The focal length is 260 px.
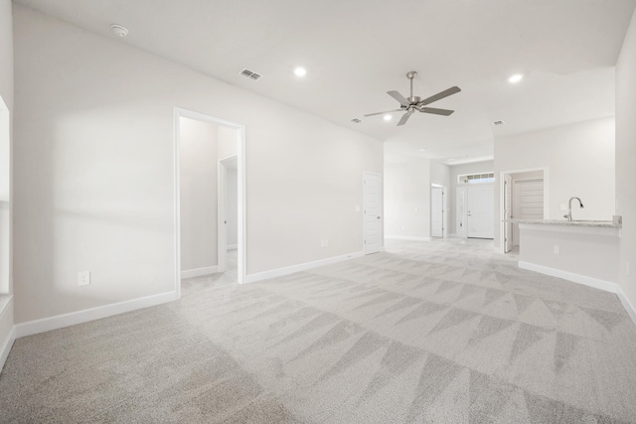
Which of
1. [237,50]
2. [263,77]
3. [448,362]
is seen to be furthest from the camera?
[263,77]

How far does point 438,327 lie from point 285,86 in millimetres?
3813

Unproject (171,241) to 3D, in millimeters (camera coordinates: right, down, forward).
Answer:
(-1840, 374, 3266)

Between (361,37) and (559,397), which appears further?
(361,37)

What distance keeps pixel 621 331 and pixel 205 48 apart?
16.9ft

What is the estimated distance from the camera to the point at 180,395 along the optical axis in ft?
5.20

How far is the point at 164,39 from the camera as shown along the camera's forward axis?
2.90 m

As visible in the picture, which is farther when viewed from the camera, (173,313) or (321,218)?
(321,218)

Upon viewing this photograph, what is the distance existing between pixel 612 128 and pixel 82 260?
30.0 ft

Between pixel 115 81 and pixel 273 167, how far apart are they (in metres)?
2.28

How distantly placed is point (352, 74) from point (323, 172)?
211cm

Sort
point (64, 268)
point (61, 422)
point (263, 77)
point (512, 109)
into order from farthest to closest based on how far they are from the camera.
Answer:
1. point (512, 109)
2. point (263, 77)
3. point (64, 268)
4. point (61, 422)

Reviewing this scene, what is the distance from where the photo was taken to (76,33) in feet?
8.85

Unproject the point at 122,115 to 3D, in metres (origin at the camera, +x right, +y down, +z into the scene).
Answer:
(-2.20, -1.09, 2.94)

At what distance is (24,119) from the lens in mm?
2420

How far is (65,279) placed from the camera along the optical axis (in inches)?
103

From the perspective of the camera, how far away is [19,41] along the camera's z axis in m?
2.41

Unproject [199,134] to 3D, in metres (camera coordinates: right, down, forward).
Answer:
(-2.21, -1.45, 4.85)

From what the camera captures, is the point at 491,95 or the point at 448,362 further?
the point at 491,95

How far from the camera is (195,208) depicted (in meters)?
4.76

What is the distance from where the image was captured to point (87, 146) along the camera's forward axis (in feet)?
8.97

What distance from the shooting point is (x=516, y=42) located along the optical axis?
116 inches

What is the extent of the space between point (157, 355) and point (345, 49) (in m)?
3.62
